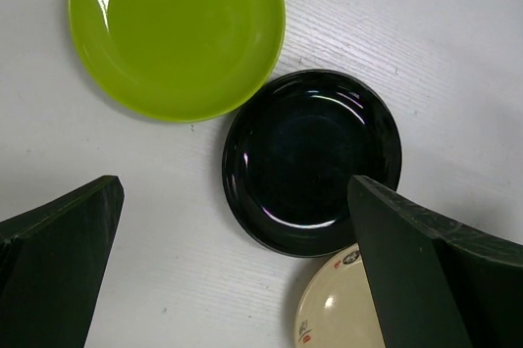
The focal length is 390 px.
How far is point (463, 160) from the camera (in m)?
0.348
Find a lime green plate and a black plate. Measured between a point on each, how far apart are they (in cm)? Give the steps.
Lime green plate: at (177, 6), depth ≈ 27.5 cm
Black plate: at (316, 128), depth ≈ 30.9 cm
Gap across the image ≈ 13.7 cm
Depth gap = 30.9 - 27.5 = 3.4 cm
Distance = sqrt(gap across the image^2 + depth gap^2) = sqrt(13.7^2 + 3.4^2) = 14.1 cm
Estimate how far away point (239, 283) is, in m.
0.314
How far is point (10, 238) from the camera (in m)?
0.086
